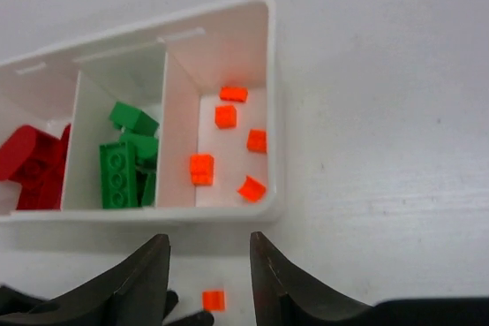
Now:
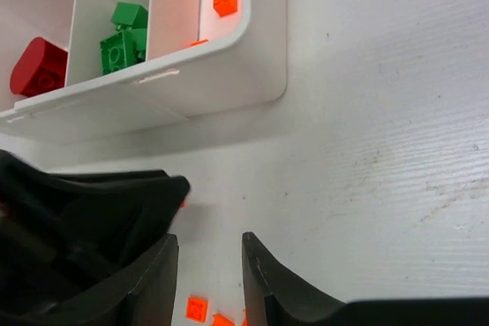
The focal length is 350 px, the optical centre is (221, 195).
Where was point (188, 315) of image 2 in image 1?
out of view
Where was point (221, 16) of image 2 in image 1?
[220, 128]
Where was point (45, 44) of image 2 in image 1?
[35, 134]
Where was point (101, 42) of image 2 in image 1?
[101, 146]
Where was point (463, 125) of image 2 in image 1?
[440, 268]
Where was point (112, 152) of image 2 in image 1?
[102, 244]
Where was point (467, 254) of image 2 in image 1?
out of view
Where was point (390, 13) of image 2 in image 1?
[377, 157]
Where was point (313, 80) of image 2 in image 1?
[309, 206]
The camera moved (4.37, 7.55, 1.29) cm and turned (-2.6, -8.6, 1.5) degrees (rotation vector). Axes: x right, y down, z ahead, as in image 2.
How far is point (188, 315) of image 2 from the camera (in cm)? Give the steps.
In image 1: out of view, so can't triangulate
Depth ≈ 26.9 cm
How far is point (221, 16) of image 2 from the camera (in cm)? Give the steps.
In image 1: (220, 128)
Lens distortion: small
Without the rotation = (220, 128) rotated by (2.6, 8.6, -1.5) degrees = (271, 110)
Parallax in y = 110 − 16 = 94 px
Pixels from centre = 110 − 195 = -85 px
Depth = (focal length × move down − pixels from centre × move ahead) ÷ parallax = (350 × 7.55 − (-85) × 1.29) ÷ 94 = (2642.5 − (-109.65)) ÷ 94 = 2752.15 ÷ 94 = 29.3 cm
